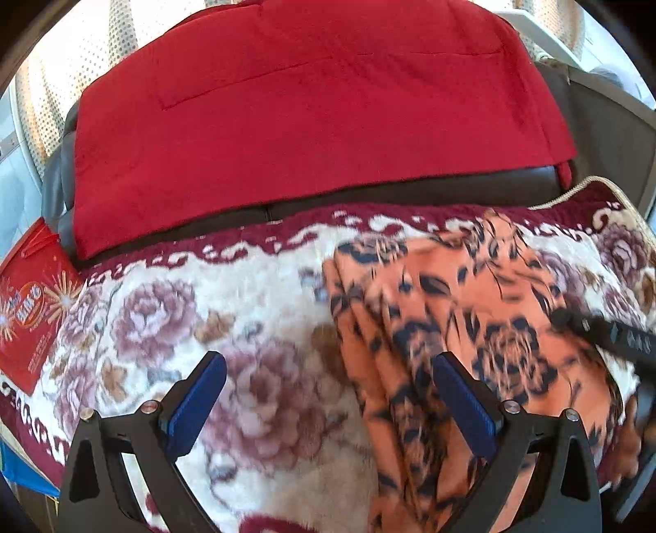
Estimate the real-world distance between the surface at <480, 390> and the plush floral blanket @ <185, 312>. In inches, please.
Around 12.1 in, point to point.
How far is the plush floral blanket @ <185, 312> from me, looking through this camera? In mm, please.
Depth: 274 mm.
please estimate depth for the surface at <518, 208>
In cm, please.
Close to 35.9 cm.
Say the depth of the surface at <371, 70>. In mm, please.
Around 320 mm.
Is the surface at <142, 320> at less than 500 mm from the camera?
yes
